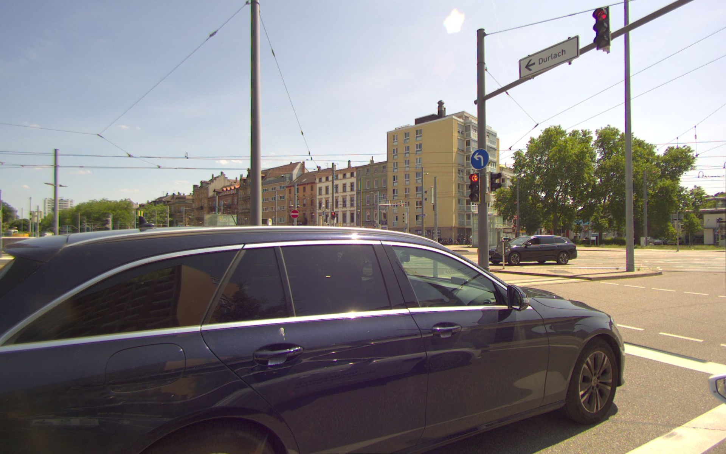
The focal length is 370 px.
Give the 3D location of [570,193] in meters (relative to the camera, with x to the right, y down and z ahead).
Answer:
(33.74, -5.83, 61.42)

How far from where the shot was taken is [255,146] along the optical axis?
9097 mm

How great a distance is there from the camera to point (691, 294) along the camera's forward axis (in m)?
9.20

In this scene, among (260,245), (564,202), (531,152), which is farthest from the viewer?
(564,202)

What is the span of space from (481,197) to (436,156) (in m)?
12.6

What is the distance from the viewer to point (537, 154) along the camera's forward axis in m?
71.0

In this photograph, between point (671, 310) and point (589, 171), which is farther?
point (589, 171)

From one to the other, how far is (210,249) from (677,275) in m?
16.1

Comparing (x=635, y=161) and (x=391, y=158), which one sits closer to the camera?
(x=635, y=161)

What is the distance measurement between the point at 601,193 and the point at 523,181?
14277 millimetres

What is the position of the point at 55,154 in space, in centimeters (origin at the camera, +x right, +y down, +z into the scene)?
(-2177, -503, 2608)

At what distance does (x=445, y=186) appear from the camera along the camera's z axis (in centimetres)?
6887

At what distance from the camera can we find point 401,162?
7582 cm

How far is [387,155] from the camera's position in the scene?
78.3 metres

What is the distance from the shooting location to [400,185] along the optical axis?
75.9m

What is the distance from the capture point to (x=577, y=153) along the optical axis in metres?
59.3

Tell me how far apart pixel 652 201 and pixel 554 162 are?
18.8m

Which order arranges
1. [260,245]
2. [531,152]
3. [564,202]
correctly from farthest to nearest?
[564,202], [531,152], [260,245]

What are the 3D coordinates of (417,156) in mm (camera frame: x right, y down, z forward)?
(10289, -13877, 73810)

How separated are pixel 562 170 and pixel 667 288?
55.0m

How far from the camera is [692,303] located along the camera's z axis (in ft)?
26.3

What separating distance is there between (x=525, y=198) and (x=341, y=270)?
2679 inches

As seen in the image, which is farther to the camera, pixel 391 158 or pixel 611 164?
pixel 391 158
